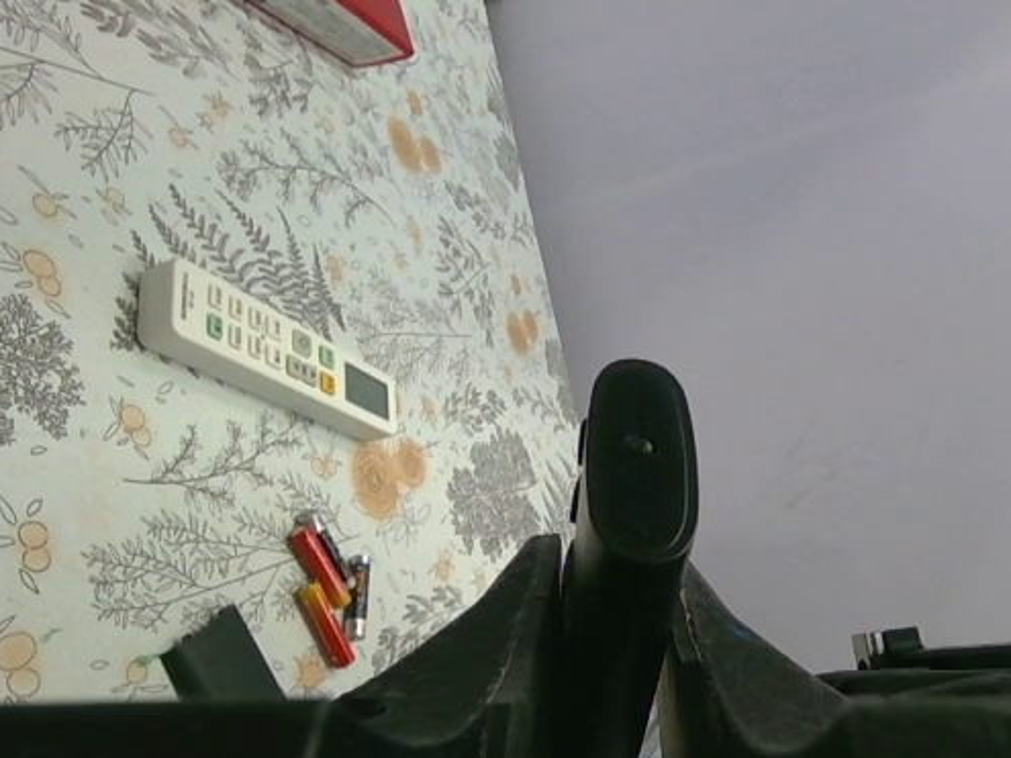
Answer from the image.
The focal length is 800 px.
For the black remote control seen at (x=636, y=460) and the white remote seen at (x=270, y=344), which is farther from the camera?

the white remote

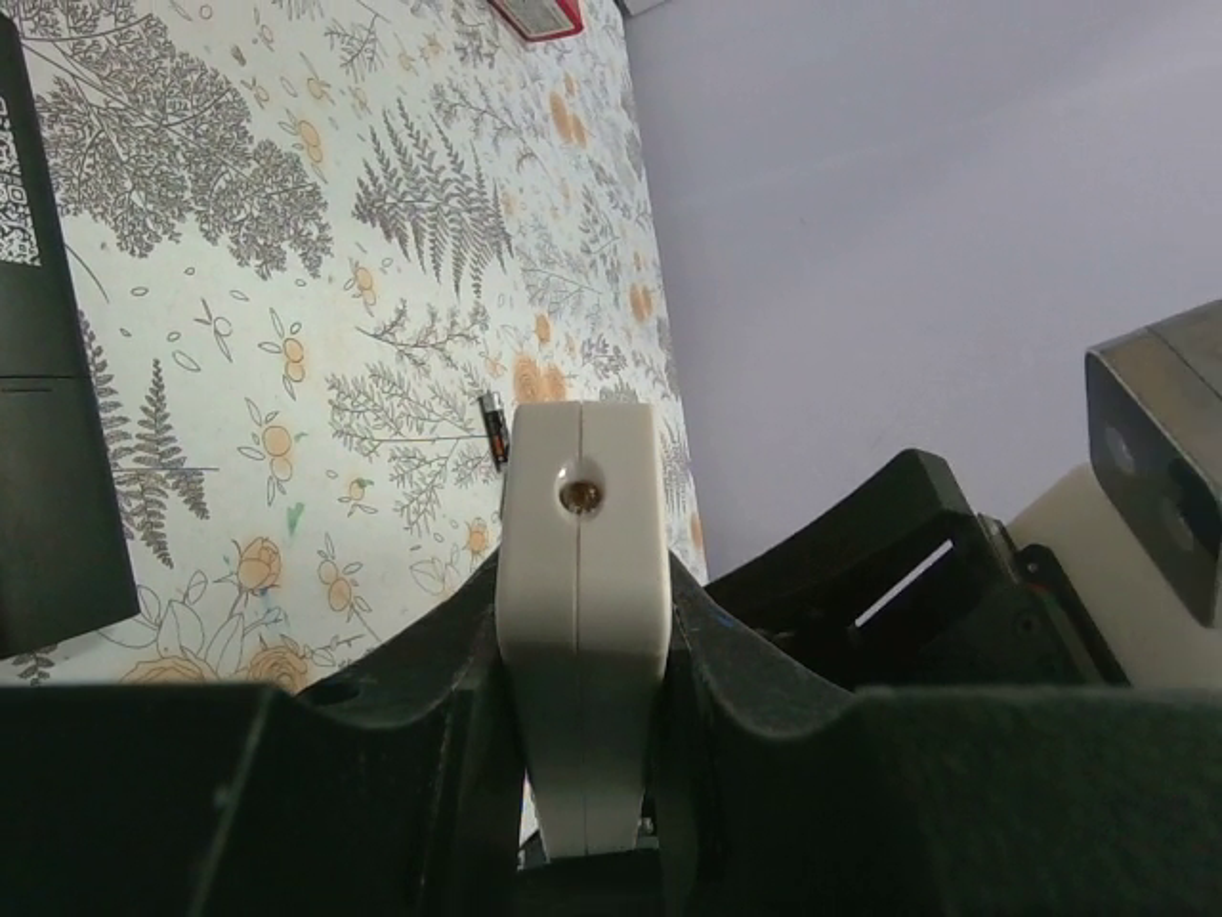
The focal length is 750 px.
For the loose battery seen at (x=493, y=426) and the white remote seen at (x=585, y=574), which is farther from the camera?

the loose battery

